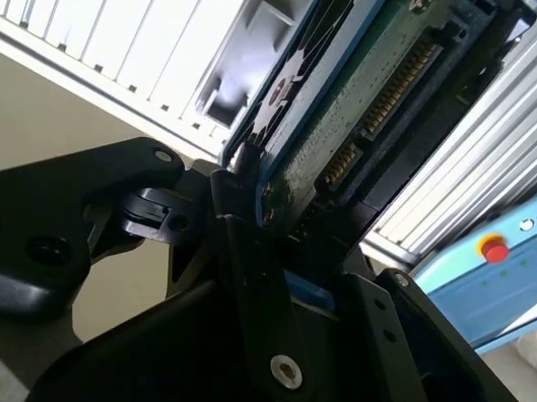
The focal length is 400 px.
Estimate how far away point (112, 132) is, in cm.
132.3
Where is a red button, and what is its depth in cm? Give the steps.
Position in the image: (495, 251)
Opposite edges: (487, 241), (502, 260)
Apparent size = sqrt((502 - 487)**2 + (260 - 241)**2) = 24 px
Physical size ~ 3.0 cm
Depth = focal length * physical size / apparent size = 400 * 3.0 / 24 = 50.0 cm
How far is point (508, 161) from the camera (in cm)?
49.1
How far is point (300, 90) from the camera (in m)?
0.142
